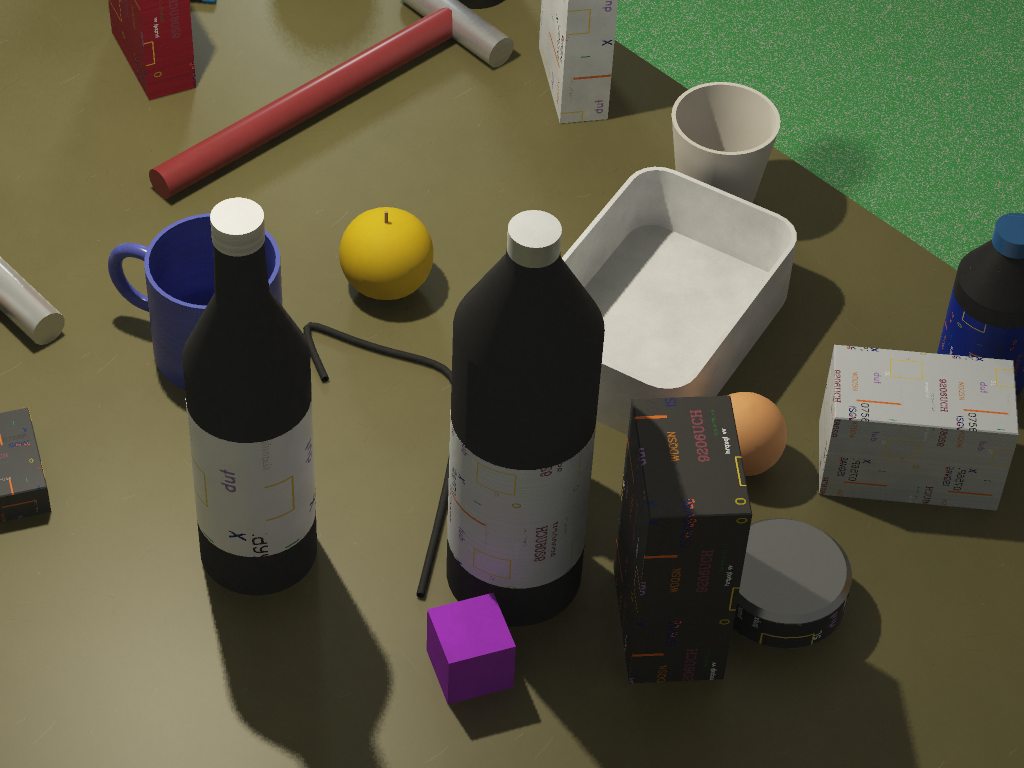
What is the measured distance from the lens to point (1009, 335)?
1.62 meters

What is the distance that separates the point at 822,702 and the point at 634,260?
398 millimetres

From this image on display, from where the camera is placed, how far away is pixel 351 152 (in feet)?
6.05

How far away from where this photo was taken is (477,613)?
1.50 meters

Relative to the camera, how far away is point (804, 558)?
61.17 inches

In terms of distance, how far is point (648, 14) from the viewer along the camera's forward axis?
9.640 ft

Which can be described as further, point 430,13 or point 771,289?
point 430,13

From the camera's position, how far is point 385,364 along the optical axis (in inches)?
66.94

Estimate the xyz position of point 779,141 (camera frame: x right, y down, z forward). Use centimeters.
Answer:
(30.7, -27.8, 279.4)

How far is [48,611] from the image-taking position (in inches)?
60.91

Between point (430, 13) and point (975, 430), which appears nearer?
point (975, 430)

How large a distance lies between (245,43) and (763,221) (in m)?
0.46

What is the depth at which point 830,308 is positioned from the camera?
175.3cm

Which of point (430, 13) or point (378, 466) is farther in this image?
point (430, 13)

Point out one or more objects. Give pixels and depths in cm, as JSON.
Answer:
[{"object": "hammer", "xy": [335, 89], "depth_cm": 186.2}]

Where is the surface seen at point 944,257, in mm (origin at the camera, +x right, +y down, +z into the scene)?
(476, -139, 2676)

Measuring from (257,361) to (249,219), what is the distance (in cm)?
9.5

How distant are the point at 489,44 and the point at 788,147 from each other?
0.95m
